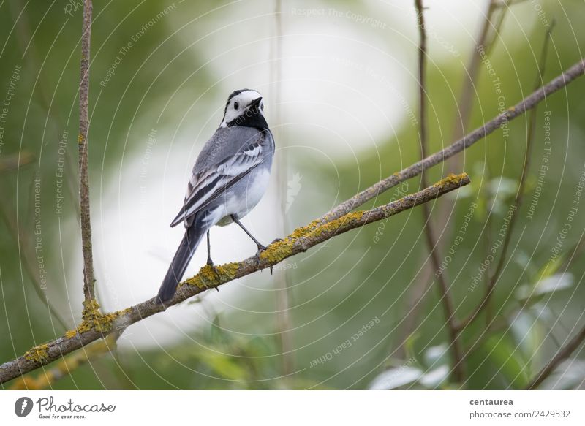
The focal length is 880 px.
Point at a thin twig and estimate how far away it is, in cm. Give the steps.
Location: (518, 194)
Endpoints: (466, 326), (553, 25)
Span in pixels = sqrt((553 - 466)^2 + (326 - 25)^2) = 313 px
Real span ≈ 21.6 cm
Depth = focal length * real span / span in pixels = 880 * 21.6 / 313 = 60.7 cm
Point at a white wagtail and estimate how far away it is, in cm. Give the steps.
Location: (224, 180)
Endpoints: (165, 301), (260, 95)
Span in pixels = sqrt((260 - 165)^2 + (301 - 95)^2) = 227 px
Real span ≈ 17.2 cm
Depth = focal length * real span / span in pixels = 880 * 17.2 / 227 = 66.7 cm
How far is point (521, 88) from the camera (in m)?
0.694
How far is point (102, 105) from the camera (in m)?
0.668
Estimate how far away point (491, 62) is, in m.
0.686
